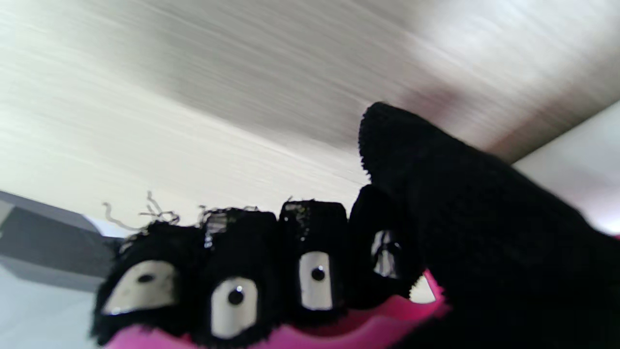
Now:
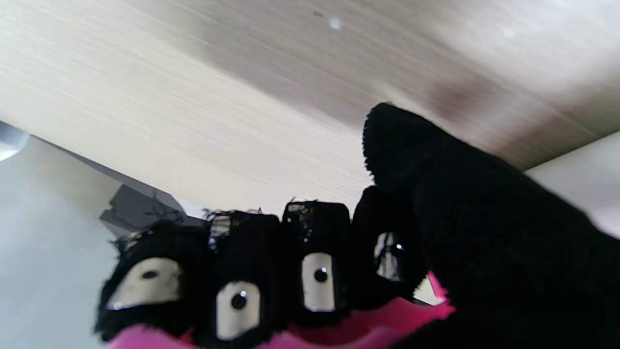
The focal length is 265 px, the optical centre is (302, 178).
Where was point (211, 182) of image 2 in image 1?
[101, 187]
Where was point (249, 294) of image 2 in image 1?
moved
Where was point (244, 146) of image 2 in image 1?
[110, 130]
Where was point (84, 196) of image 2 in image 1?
out of view
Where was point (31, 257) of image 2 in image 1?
out of view
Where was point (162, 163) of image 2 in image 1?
[35, 169]
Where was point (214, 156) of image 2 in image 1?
[85, 149]
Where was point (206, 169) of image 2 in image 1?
[86, 169]
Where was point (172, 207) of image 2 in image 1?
[81, 229]
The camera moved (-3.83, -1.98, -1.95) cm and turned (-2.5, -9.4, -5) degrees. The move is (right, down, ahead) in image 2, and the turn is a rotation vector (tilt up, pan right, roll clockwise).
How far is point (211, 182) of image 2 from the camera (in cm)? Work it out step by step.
Match in image 1: (101, 187)
Lens distortion: small
Corrected for the turn = (101, 187) rotated by (2.5, 9.4, 5) degrees = (163, 161)
Disparity in x = 163 - 211 = -48 px
Pixels from centre = 163 - 302 = -139 px
Depth = (focal length * move right - pixels from centre * move ahead) / disparity = (265 * (-3.83) - (-139) * (-1.95)) / (-48) = (-1014.95 - 271.05) / (-48) = -1286 / (-48) = 26.8 cm
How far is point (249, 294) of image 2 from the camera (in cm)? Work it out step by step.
Match in image 1: it moved, so can't triangulate
Estimated depth ~ 6.9 cm
